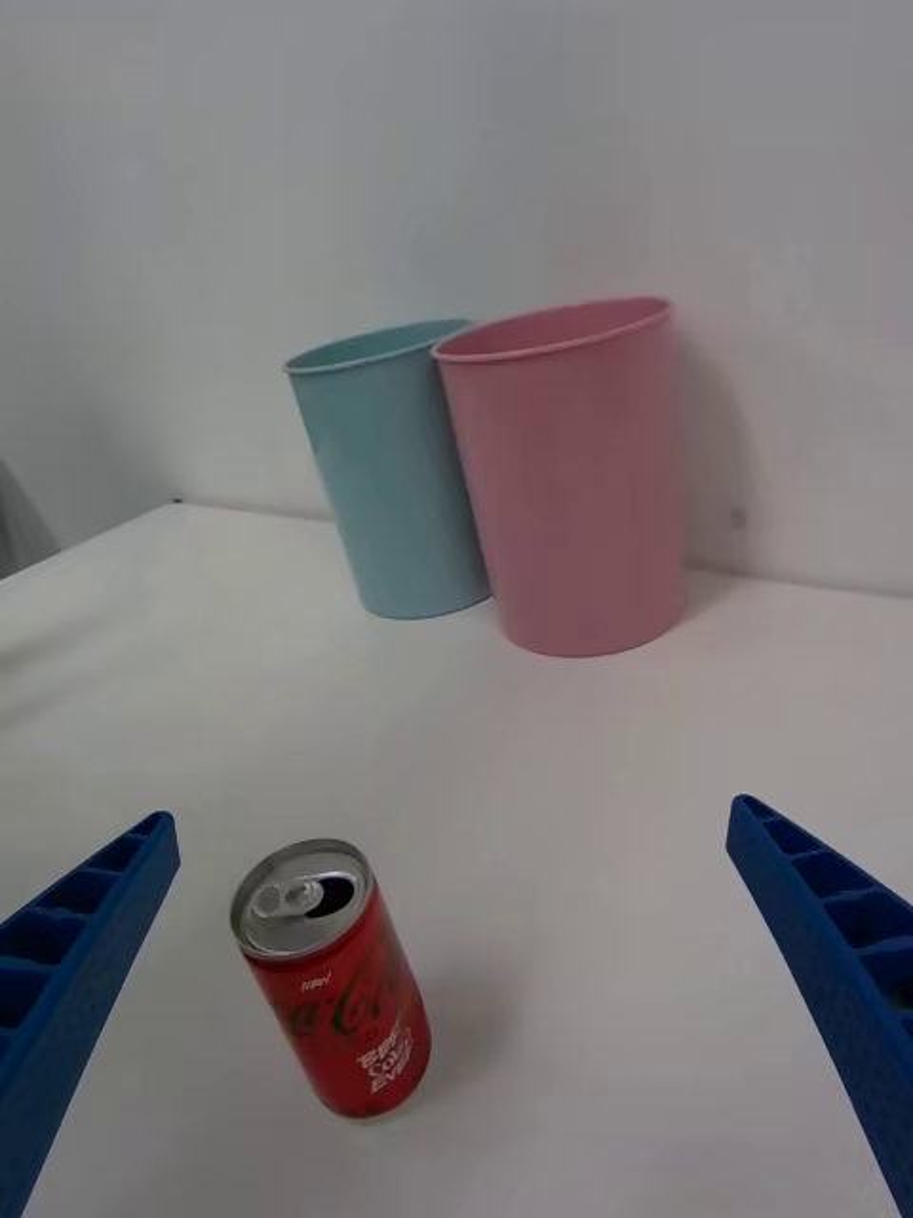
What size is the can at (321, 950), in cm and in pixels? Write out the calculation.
Actual span ≈ 11.1 cm
Opposite edges: (282, 849), (385, 1113)
Apparent span = √((385 − 282)² + (1113 − 849)²) = 283 px
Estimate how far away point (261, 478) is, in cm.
98.0
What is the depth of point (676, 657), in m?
0.524
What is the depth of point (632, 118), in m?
0.494
